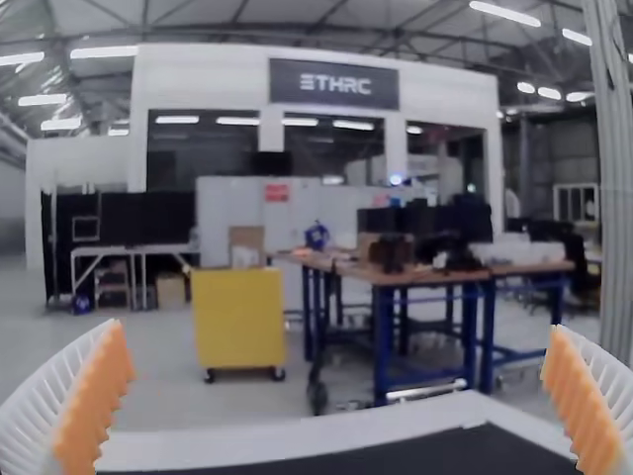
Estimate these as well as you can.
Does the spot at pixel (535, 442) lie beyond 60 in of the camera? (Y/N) N
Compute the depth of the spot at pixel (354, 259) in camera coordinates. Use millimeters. 4056 mm
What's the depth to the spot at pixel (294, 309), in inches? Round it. 224 in
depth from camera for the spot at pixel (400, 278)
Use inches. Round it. 121 in
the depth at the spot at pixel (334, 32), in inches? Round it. 265 in
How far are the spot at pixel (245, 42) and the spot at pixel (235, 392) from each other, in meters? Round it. 4.75 m
